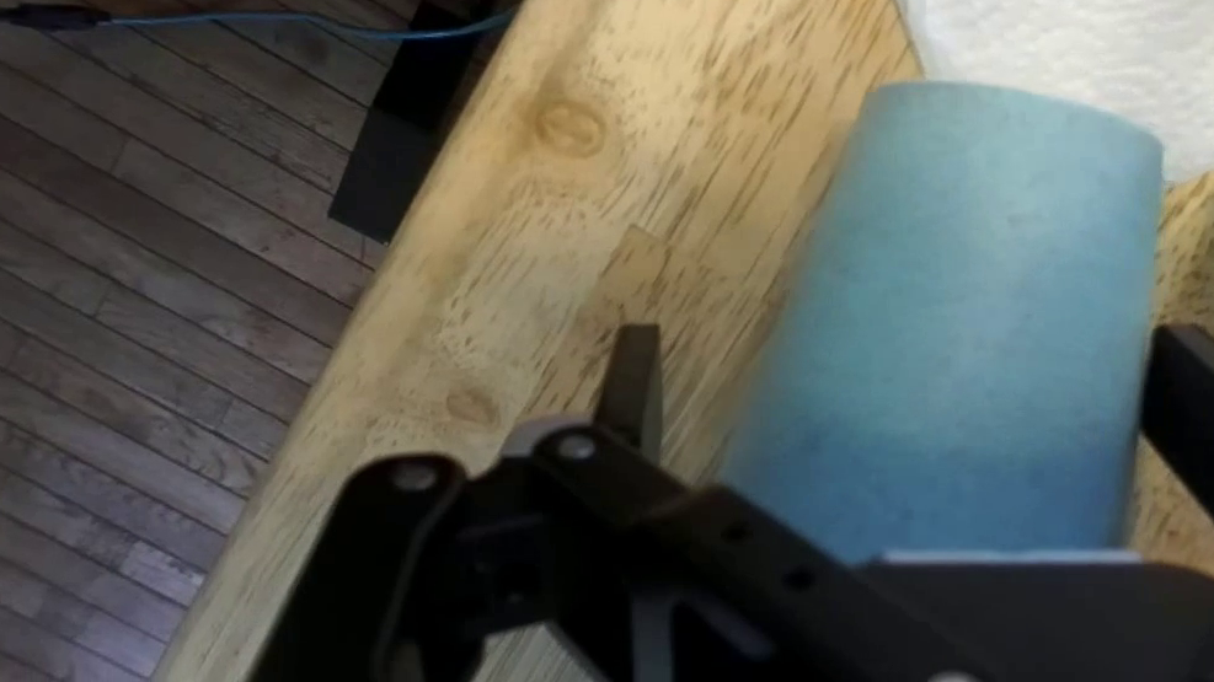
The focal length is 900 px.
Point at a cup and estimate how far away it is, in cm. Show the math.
Position in the image: (988, 275)
Edges: (783, 310), (1145, 347)
Size in the image = sqrt((1145 - 783)^2 + (347 - 310)^2) = 364 px
True size: about 6.2 cm
Depth = focal length * true size / size in the image = 900 * 6.2 / 364 = 15.3 cm
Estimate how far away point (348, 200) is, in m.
0.981
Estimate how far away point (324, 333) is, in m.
1.135
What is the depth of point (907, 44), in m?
0.197
